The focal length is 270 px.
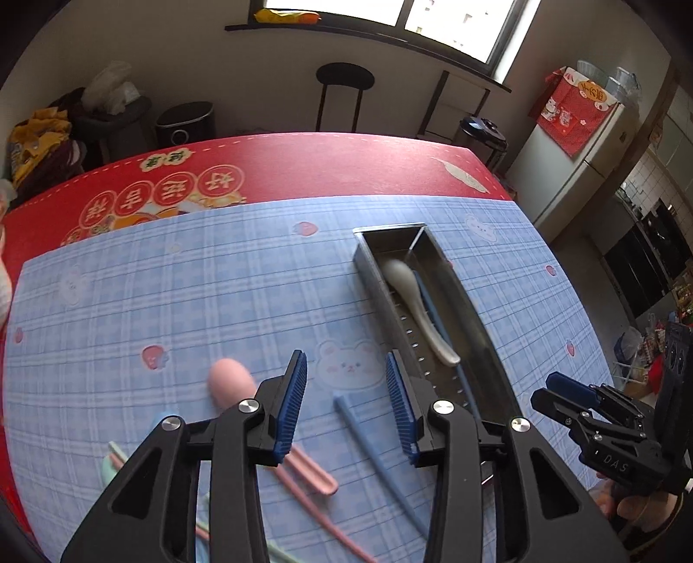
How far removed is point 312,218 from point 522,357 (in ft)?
1.079

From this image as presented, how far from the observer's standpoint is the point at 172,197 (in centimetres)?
30.3

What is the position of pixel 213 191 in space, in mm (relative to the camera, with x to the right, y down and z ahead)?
(-182, -134, 322)

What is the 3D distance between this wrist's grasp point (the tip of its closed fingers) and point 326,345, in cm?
11.7

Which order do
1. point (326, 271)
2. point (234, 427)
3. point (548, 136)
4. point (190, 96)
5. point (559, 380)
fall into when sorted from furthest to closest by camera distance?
point (548, 136) > point (190, 96) > point (326, 271) > point (559, 380) > point (234, 427)

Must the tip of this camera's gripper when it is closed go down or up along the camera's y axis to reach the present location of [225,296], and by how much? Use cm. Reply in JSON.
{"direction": "up", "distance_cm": 2.6}

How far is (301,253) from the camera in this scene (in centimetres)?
29.5

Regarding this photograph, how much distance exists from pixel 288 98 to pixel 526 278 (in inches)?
43.85

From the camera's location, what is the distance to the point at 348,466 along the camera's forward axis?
19.0 cm

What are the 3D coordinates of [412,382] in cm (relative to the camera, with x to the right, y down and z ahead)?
(2.6, 3.6, 9.6)

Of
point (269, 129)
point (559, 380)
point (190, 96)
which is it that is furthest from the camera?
point (269, 129)

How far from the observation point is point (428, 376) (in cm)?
24.7

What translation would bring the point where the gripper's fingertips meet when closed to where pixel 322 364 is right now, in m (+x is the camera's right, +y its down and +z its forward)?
(-0.020, 0.035, 0.104)

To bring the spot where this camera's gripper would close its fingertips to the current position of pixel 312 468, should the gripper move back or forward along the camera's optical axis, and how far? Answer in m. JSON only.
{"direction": "forward", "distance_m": 0.046}

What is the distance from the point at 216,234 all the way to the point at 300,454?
250 mm

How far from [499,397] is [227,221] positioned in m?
0.367

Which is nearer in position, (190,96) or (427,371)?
(427,371)

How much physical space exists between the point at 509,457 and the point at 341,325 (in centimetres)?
21.0

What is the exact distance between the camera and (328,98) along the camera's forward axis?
3.126 feet

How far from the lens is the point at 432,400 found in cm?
8.5

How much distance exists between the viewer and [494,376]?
227 mm

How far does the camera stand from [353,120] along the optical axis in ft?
3.301

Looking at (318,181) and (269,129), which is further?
(269,129)

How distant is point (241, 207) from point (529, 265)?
0.465 meters

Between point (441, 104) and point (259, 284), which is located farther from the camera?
point (441, 104)

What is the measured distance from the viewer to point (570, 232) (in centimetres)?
156.0

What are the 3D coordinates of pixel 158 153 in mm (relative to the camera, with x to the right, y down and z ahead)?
(-339, -244, 352)
